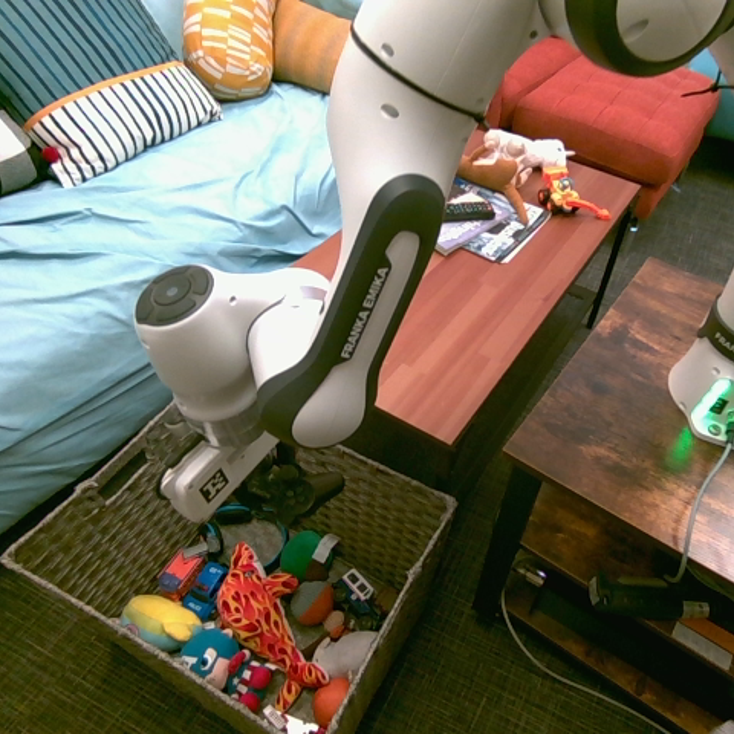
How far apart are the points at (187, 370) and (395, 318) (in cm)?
18.7
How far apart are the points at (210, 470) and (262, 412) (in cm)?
8.1
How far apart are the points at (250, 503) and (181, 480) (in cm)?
13.2
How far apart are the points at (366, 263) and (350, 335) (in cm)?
6.0
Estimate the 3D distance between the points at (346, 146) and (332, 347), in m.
0.150
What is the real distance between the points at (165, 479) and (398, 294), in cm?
30.7
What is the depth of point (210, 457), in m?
0.602
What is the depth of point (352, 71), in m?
0.420
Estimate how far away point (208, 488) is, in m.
0.617
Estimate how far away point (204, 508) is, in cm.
62.3
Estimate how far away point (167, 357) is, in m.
0.500
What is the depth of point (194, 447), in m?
0.592
